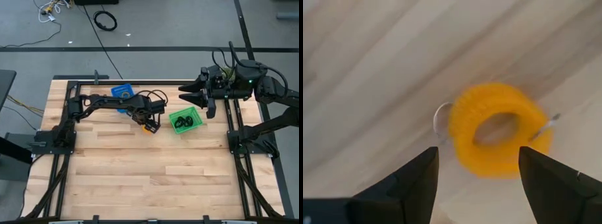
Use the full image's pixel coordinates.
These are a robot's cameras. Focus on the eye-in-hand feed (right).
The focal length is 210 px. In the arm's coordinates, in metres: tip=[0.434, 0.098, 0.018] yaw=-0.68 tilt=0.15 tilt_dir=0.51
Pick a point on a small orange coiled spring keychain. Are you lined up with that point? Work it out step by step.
Small orange coiled spring keychain: at (499, 128)
Where the gripper would land: (476, 148)
Offset right in the image ≈ 0.014 m
Offset up in the image ≈ 0.010 m
Image right, in the arm's axes = (cos(yaw), sin(yaw)) = (cos(-0.68), sin(-0.68)) = (0.778, -0.629)
Image up, in the arm's axes = (-sin(yaw), cos(yaw)) = (0.629, 0.778)
Move = offset right × image right + offset up × image up = 0.014 × (0.778, -0.629) + 0.010 × (0.629, 0.778) = (0.017, -0.001) m
New position = tip + move = (0.434, 0.098) + (0.017, -0.001) = (0.451, 0.097) m
Distance to move = √(0.017² + (-0.001)²) = 0.017 m
Lined up (within 0.02 m)? 0.017 < 0.02, so yes
